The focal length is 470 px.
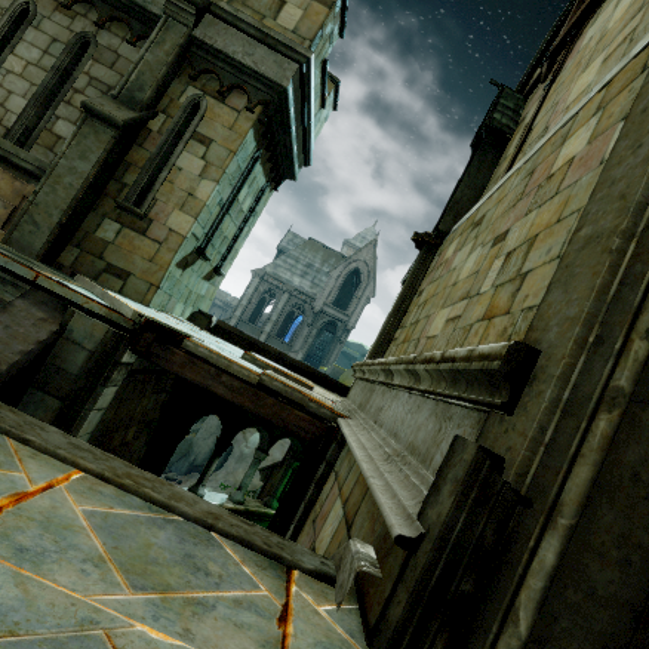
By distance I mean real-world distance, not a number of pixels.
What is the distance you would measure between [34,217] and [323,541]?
660 centimetres

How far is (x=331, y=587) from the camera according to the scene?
85.9 inches

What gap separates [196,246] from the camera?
28.6ft

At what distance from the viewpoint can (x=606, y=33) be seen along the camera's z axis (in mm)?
6325

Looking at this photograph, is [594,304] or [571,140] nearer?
[594,304]

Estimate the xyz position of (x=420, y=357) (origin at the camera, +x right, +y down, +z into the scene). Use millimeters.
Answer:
(729, 250, 3495)

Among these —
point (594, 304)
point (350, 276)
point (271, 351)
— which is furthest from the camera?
point (350, 276)

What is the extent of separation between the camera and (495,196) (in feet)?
21.3

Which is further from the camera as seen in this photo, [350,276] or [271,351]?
[350,276]

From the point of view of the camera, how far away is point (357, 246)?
7329cm

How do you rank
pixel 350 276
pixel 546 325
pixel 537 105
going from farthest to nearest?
pixel 350 276, pixel 537 105, pixel 546 325

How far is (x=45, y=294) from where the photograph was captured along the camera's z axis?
620 centimetres

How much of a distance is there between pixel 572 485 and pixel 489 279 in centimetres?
336

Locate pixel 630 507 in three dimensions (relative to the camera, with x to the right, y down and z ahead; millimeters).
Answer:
(1047, 625, 1513)

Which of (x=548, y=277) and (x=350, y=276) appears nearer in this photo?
(x=548, y=277)

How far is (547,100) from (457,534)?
8.68 metres

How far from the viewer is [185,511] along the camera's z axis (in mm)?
2216

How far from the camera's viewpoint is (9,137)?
26.6ft

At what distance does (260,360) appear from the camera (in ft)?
23.6

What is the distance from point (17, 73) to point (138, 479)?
8574mm

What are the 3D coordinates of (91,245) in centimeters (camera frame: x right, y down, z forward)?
(-365, -126, 798)

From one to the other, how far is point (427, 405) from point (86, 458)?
218 cm

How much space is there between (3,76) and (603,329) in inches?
386
